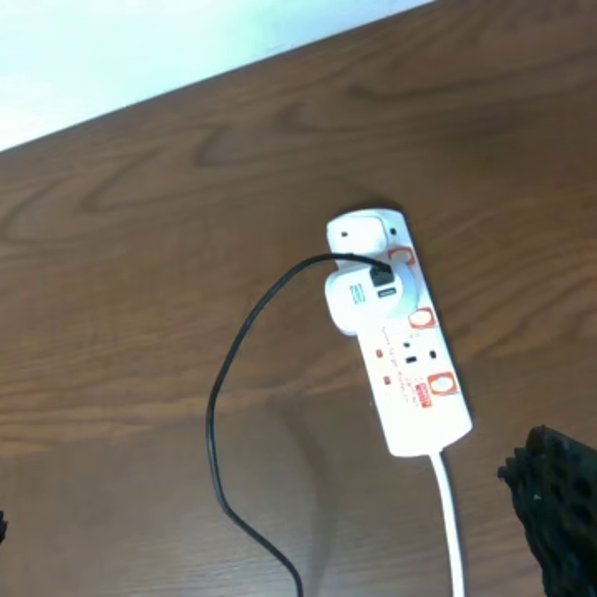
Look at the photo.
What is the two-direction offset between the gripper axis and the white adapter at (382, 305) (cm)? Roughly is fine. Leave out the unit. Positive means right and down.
[12, 11]
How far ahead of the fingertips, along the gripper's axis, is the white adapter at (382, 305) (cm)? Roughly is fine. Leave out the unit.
30
